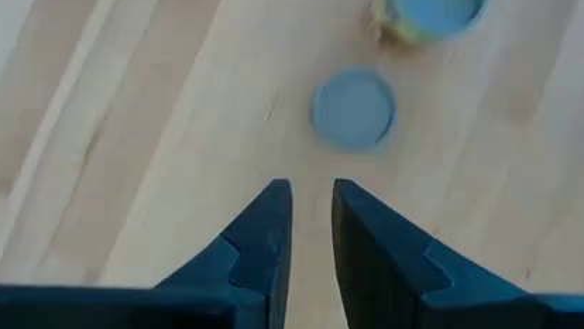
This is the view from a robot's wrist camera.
How distant is the yellow-green label @ [404, 31] from the gripper fingertips? Use a full sentence.
Answer:
Measured from the fingertips, the yellow-green label @ [404, 31] is 25.3 cm away.
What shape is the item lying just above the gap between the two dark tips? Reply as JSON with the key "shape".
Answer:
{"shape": "round"}
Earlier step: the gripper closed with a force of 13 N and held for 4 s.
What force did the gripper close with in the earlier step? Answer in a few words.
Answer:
13 N
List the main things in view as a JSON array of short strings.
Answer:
["wooden surface", "blue disc", "blue-topped object with a yellowish side", "dark gripper fingers"]
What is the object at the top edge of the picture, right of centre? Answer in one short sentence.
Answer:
It is a blurry object with a blue top and a yellowish side, partly cut off by the edge.
